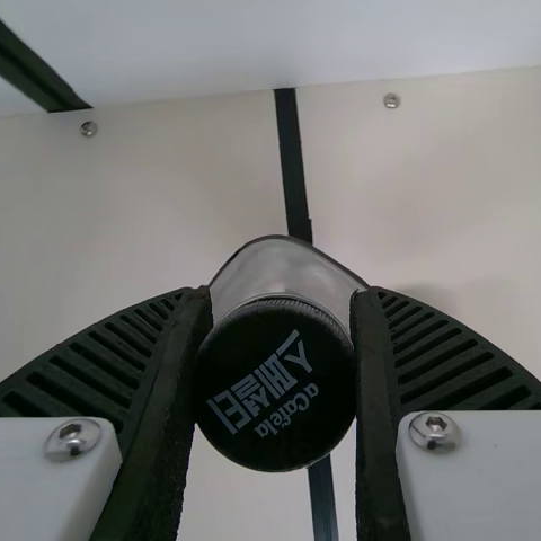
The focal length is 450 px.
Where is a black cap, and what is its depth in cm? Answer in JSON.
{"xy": [273, 378], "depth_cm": 9.6}
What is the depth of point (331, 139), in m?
0.369
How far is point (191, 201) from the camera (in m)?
0.363
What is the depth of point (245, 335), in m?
0.095
